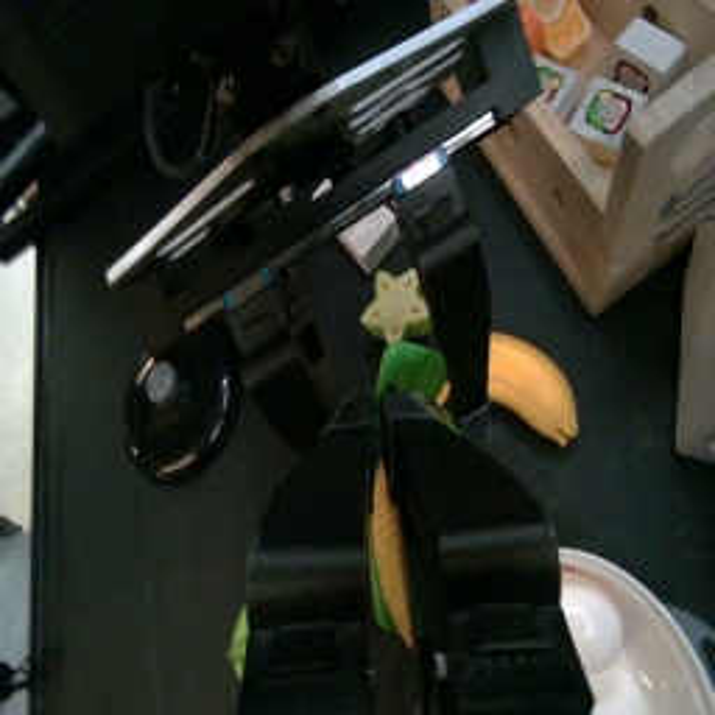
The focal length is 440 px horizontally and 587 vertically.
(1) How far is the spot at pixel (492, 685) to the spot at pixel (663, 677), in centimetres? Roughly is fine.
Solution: 23 cm or so.
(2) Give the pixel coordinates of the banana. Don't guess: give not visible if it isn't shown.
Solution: (523, 392)
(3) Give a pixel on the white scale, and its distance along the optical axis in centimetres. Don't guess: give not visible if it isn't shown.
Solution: not visible
